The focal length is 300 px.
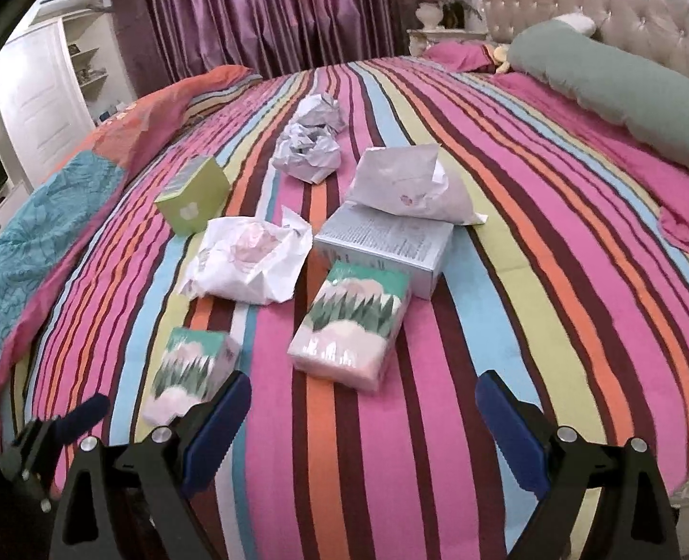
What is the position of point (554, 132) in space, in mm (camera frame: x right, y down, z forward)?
(335, -247, 339)

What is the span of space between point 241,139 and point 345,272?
0.44 meters

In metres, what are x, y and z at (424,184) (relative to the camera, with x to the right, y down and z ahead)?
(0.044, -0.054, 0.154)

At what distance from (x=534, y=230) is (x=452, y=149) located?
16.3cm

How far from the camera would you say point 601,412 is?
0.343 ft

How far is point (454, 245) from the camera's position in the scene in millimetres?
208

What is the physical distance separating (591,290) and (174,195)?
0.38 meters

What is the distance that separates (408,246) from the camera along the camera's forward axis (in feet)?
0.57

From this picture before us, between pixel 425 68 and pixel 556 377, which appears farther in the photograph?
pixel 425 68

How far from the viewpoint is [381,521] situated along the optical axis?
105mm

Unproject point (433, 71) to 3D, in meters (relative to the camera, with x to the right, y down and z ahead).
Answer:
(0.263, -0.662, 0.717)

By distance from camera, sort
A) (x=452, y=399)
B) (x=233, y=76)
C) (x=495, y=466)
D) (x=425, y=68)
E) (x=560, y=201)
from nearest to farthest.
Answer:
(x=495, y=466) → (x=452, y=399) → (x=560, y=201) → (x=425, y=68) → (x=233, y=76)

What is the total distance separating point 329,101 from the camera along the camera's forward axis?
1.169 ft

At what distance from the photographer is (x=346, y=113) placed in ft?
1.53

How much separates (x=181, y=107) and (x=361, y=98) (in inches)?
21.86

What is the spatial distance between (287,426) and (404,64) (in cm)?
119.0

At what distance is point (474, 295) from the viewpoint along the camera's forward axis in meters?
0.18

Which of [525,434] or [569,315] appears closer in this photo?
[525,434]

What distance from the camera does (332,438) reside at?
0.449ft

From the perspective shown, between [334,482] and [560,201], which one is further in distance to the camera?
[560,201]

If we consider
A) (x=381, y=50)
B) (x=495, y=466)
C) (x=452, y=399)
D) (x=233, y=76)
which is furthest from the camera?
(x=381, y=50)

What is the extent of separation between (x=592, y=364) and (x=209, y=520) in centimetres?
24.9

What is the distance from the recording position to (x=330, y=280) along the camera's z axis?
0.18 m
